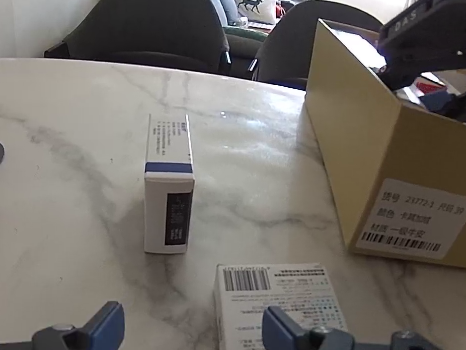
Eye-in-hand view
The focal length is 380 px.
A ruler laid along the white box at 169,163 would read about 9 cm.
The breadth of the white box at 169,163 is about 3 cm.
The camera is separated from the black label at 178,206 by 21 cm.
